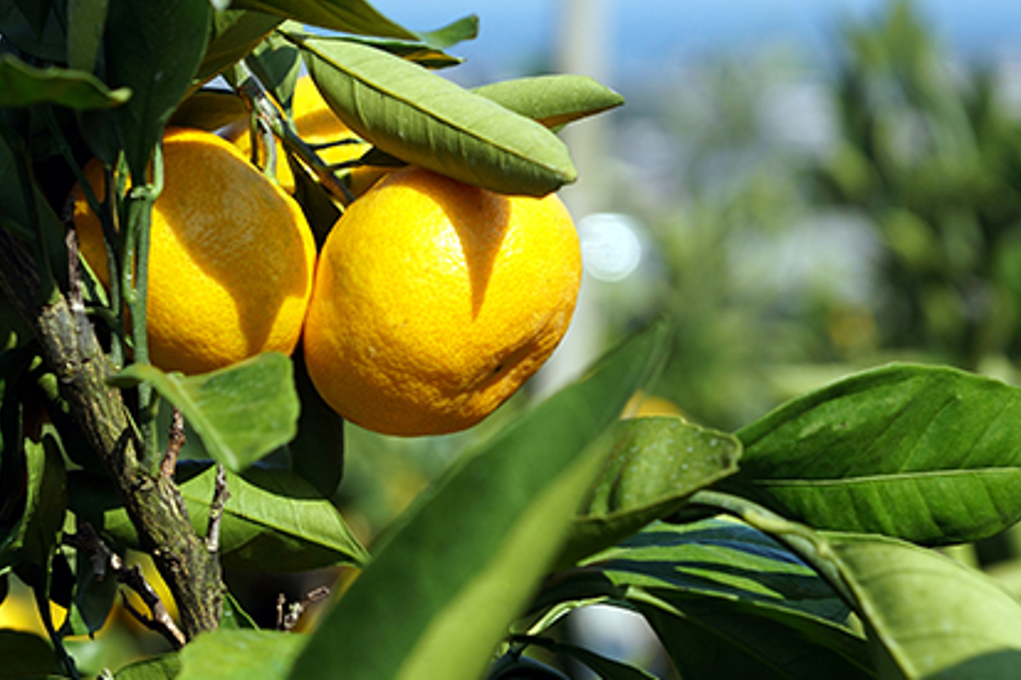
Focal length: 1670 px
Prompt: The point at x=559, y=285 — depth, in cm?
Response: 43.6

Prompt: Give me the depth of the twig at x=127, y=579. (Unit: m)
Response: 0.413

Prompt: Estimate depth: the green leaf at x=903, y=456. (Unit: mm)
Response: 404

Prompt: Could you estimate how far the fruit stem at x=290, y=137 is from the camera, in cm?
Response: 44.8

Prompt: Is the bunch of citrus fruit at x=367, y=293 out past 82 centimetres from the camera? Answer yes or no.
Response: no

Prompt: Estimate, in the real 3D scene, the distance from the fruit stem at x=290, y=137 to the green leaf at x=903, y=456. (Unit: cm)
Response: 17.9

